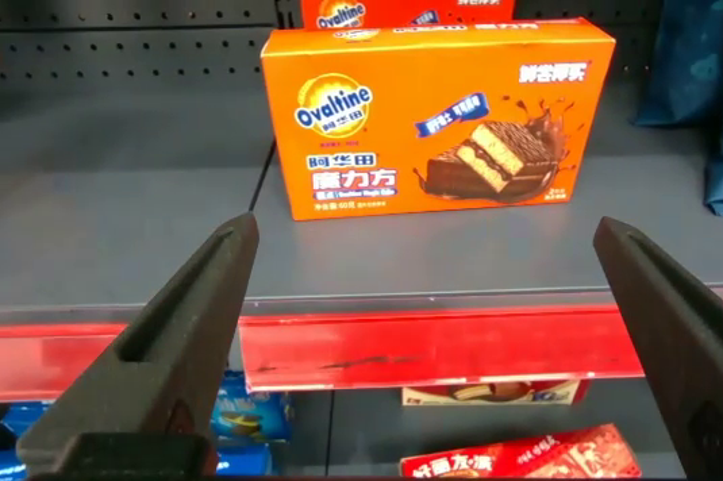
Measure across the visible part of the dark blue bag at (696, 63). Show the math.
True span ≈ 5.3 cm
Edges: (653, 57), (721, 67)
Span in pixels = √((721 − 653)² + (67 − 57)²) = 69 px
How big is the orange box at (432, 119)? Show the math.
True span ≈ 17.4 cm
Edges: (274, 125), (593, 113)
Span in pixels = √((593 − 274)² + (125 − 113)²) = 319 px
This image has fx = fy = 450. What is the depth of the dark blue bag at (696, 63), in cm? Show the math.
Distance from the camera = focal length × true span ÷ span in pixels = 450 × 5.3 ÷ 69 = 34.6 cm
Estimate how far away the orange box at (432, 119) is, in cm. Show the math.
Distance from the camera = focal length × true span ÷ span in pixels = 450 × 17.4 ÷ 319 = 24.5 cm
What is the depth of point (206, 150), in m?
0.35
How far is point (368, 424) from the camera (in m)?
0.60
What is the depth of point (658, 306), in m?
0.09
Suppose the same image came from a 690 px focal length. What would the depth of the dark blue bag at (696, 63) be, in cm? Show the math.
Distance from the camera = focal length × true span ÷ span in pixels = 690 × 5.3 ÷ 69 = 53.0 cm
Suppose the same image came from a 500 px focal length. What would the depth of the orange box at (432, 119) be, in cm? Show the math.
Distance from the camera = focal length × true span ÷ span in pixels = 500 × 17.4 ÷ 319 = 27.3 cm
